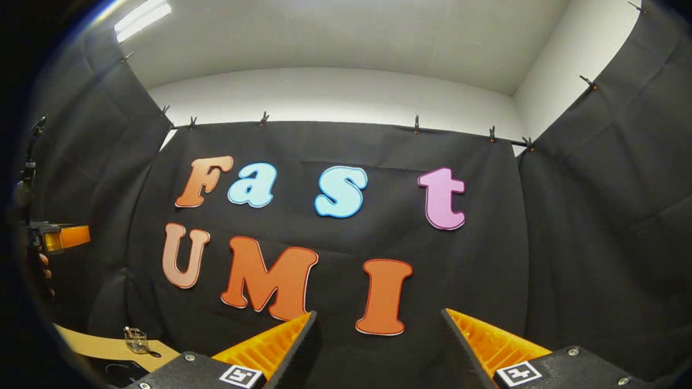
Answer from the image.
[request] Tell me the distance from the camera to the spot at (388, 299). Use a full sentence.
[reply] In this image, the depth of the spot at (388, 299) is roughly 27.5 inches.
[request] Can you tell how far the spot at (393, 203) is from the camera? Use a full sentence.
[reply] The estimated depth of the spot at (393, 203) from the camera is 33.0 inches.
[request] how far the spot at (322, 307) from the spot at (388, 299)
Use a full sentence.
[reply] As the crow flies, the spot at (322, 307) to the spot at (388, 299) is 8.3 inches.
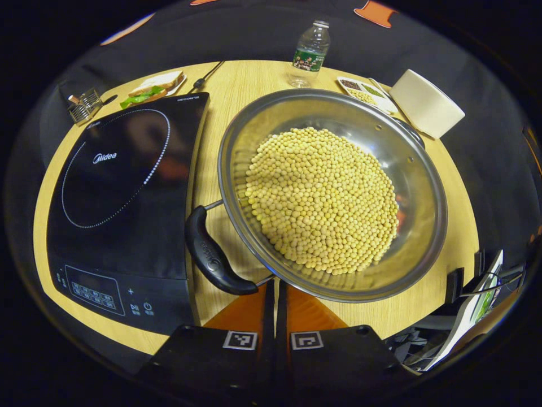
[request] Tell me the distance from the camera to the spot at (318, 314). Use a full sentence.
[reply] In this image, the depth of the spot at (318, 314) is roughly 3.3 inches.
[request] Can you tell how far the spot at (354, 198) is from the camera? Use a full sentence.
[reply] The estimated depth of the spot at (354, 198) from the camera is 7.8 inches.
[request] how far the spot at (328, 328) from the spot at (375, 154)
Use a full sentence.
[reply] As the crow flies, the spot at (328, 328) to the spot at (375, 154) is 9.8 inches.
